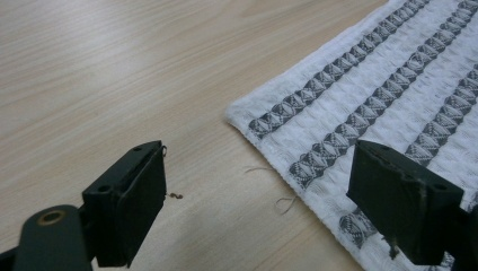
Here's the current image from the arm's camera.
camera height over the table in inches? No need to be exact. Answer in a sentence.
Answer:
The camera is at 5 inches.
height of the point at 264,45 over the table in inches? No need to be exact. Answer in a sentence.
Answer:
It's 0 inches up.
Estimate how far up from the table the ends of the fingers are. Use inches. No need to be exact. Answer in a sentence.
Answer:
The drop is 1 inch.
